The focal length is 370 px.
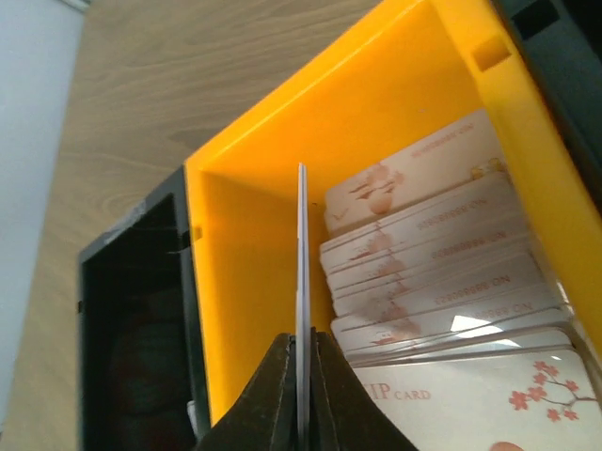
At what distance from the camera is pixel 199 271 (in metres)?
0.14

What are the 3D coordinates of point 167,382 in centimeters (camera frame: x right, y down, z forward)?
(-8.4, 9.7, 22.7)

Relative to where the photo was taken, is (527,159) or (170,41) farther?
(170,41)

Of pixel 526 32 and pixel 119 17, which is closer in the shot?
pixel 526 32

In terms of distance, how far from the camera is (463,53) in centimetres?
8.8

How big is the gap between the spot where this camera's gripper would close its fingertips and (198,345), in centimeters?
5.7

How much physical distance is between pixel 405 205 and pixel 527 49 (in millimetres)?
89

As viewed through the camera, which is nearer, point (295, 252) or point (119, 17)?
point (295, 252)

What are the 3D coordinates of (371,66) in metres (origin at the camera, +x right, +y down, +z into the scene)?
(0.021, -0.050, 0.114)

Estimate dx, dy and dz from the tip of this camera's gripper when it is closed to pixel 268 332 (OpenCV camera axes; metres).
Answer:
(-0.014, 0.008, 0.047)

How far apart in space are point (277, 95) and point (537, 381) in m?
0.12

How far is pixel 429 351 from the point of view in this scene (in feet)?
0.45

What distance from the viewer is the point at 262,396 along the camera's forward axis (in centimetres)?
6.3

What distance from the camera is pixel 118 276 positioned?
22.8 centimetres

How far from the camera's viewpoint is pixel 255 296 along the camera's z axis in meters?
0.14

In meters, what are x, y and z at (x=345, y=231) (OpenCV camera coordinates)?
(0.021, 0.002, 0.179)

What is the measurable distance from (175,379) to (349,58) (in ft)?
0.70

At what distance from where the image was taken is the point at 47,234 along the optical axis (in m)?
0.53

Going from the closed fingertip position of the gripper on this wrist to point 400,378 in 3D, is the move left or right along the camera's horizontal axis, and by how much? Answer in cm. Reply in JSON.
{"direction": "right", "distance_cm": 3.7}

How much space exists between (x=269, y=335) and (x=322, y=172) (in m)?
0.08

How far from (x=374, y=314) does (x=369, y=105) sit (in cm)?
8.3

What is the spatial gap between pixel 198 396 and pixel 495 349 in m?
0.10

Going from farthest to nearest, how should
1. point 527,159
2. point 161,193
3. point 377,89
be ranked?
point 161,193 > point 377,89 > point 527,159

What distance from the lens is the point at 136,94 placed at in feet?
1.29

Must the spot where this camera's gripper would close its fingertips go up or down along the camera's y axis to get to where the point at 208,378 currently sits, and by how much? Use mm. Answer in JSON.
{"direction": "down", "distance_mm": 20}

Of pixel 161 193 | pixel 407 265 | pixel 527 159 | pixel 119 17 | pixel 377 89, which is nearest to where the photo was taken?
pixel 527 159

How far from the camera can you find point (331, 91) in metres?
0.12
